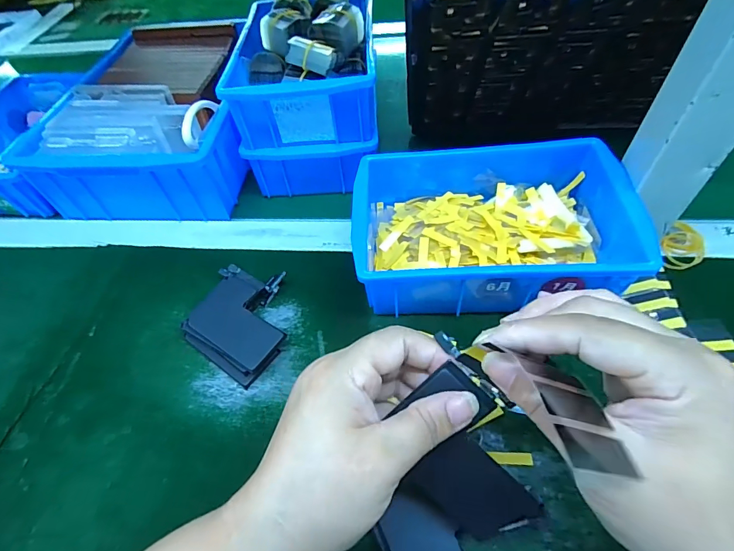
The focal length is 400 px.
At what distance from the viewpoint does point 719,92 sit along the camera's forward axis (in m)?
0.24

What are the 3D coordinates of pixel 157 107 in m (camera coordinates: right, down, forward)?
(-0.215, -0.172, 0.403)

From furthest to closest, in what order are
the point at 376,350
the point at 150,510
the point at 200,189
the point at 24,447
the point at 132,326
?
the point at 200,189
the point at 132,326
the point at 24,447
the point at 150,510
the point at 376,350

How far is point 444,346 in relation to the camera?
0.19 meters

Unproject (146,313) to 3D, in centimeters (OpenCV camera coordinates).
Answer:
(-19.3, 3.3, 34.2)

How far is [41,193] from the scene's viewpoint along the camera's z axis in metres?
0.40

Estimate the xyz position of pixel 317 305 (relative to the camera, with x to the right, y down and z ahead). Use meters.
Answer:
(-0.043, 0.026, 0.340)

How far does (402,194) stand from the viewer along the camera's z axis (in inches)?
15.16

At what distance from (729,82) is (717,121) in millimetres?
27

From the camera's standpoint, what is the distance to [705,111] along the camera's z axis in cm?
24.4

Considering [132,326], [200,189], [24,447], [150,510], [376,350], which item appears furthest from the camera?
[200,189]

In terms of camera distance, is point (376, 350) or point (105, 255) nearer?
point (376, 350)

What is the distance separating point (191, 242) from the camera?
38.7 cm

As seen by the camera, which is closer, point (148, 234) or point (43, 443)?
point (43, 443)

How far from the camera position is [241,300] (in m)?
0.32

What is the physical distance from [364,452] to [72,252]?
1.290 ft

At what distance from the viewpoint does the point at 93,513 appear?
24.8cm

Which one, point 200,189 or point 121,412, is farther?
point 200,189

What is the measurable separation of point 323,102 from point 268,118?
0.05 meters

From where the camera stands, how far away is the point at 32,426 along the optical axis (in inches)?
11.27

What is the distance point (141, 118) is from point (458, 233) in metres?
0.32

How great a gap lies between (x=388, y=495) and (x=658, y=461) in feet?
0.31

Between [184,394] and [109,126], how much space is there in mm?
281
